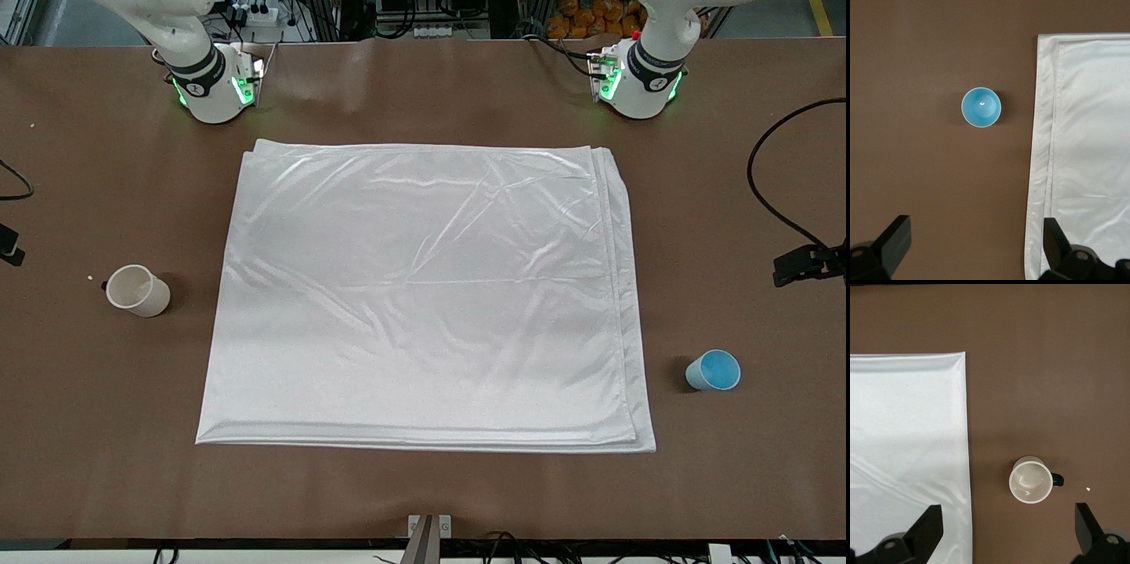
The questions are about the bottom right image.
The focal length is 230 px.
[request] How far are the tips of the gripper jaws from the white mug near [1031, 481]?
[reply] 422 mm
